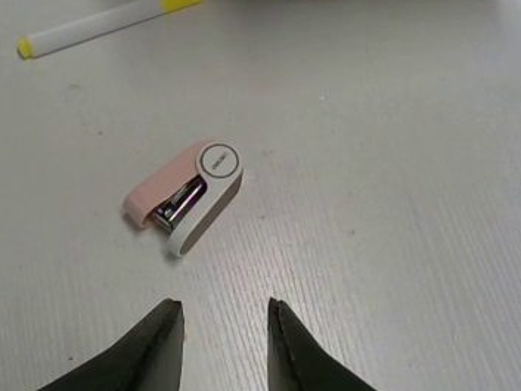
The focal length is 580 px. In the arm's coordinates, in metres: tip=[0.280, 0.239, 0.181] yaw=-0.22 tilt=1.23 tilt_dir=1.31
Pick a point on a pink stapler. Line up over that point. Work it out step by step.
Pink stapler: pixel (183, 196)
Where the gripper would land: (197, 386)
Offset right in the image: about -0.012 m
Offset up in the image: about 0.097 m
Image right, in the arm's axes = (cos(yaw), sin(yaw)) = (cos(-0.22), sin(-0.22)) = (0.976, -0.218)
Image up, in the arm's axes = (-sin(yaw), cos(yaw)) = (0.218, 0.976)
Move = offset right * image right + offset up * image up = -0.012 * (0.976, -0.218) + 0.097 * (0.218, 0.976) = (0.009, 0.097) m
Goal = tip + move = (0.280, 0.239) + (0.009, 0.097) = (0.289, 0.336) m
Length of the move = sqrt(0.009^2 + 0.097^2) = 0.097 m
Lined up to begin with (within 0.02 m)? 0.097 >= 0.02, so no
